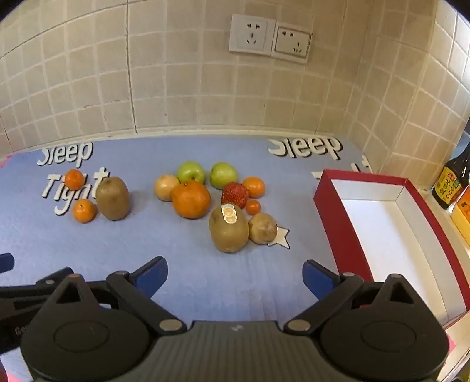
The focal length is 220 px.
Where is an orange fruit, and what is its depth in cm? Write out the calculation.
Location: (191, 197)
Opposite edges: (185, 182), (198, 218)
Apparent size = sqrt((198 - 185)^2 + (218 - 182)^2) = 38 px
Physical size ≈ 5.5 cm
Distance = focal length * physical size / apparent size = 220 * 5.5 / 38 = 31.8 cm
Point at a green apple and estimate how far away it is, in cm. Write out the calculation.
Location: (224, 174)
Opposite edges: (210, 180), (234, 168)
Apparent size = sqrt((234 - 210)^2 + (180 - 168)^2) = 27 px
Physical size ≈ 4.7 cm
Distance = focal length * physical size / apparent size = 220 * 4.7 / 27 = 38.3 cm
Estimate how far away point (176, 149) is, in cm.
44.1
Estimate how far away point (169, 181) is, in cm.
33.8
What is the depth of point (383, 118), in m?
0.356
